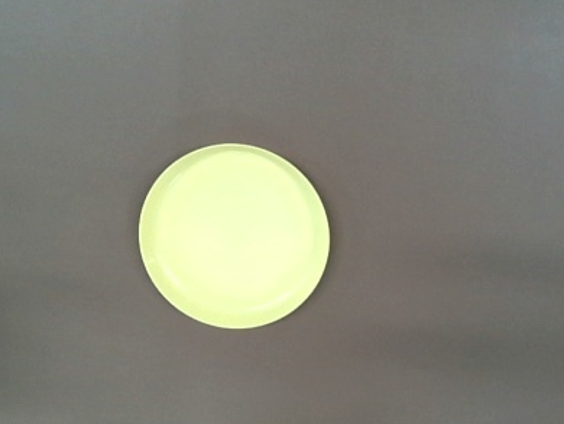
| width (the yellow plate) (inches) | 7.4 |
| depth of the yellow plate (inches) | 21.9 |
